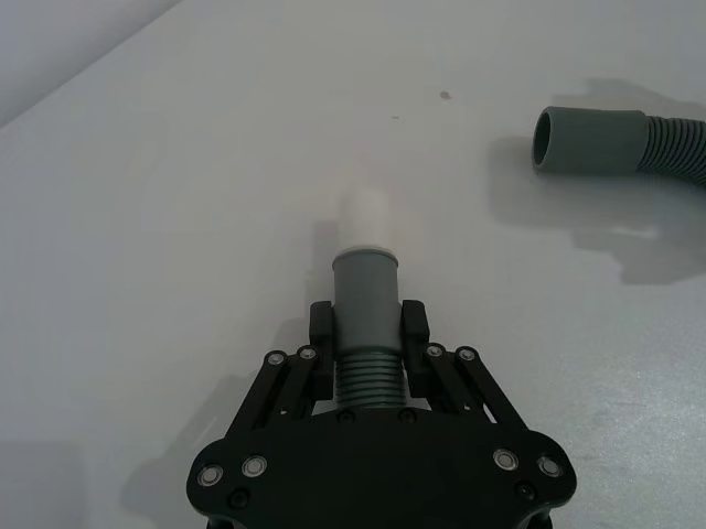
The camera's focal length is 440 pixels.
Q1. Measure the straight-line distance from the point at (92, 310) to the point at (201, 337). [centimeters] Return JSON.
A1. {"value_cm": 5.0}

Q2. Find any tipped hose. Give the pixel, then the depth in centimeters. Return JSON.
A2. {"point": [364, 289], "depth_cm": 16.9}

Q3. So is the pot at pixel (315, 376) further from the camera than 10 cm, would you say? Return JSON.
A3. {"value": null}

